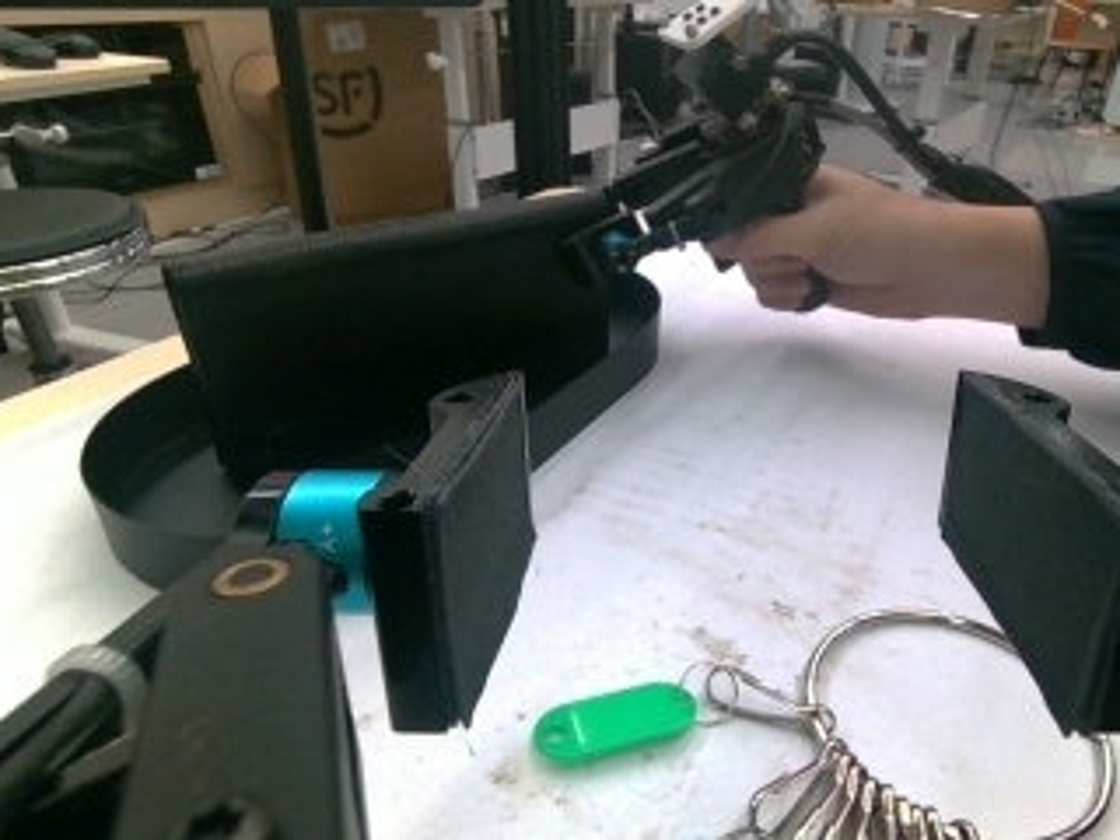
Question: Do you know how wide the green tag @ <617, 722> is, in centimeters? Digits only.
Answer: 1.6

